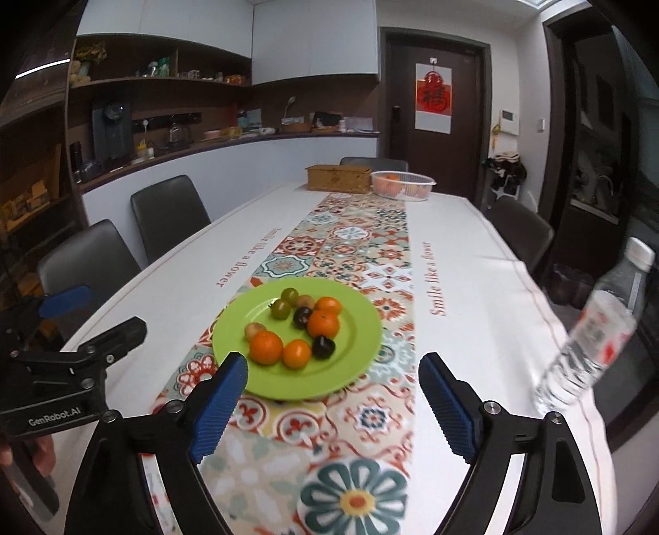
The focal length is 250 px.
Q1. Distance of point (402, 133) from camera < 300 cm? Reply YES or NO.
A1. YES

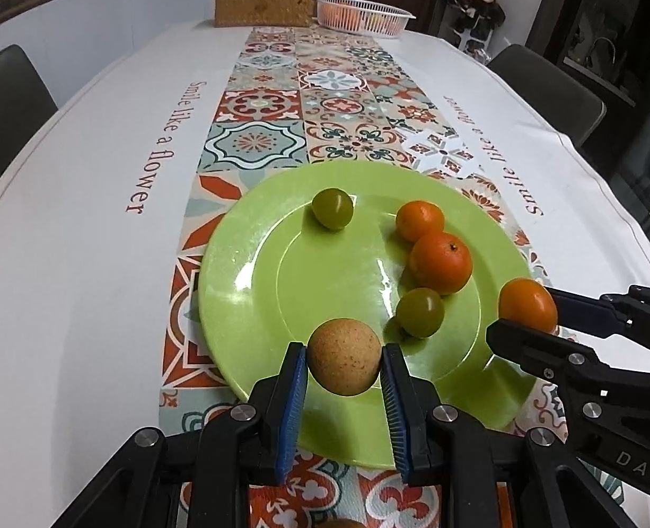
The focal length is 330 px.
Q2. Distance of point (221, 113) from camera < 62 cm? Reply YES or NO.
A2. YES

